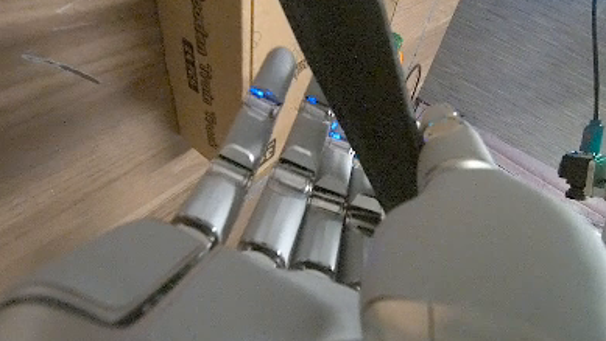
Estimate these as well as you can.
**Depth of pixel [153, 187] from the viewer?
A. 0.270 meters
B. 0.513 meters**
A

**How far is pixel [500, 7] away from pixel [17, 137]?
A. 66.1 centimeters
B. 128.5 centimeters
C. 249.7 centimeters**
B

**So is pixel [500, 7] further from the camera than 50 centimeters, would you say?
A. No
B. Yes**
B

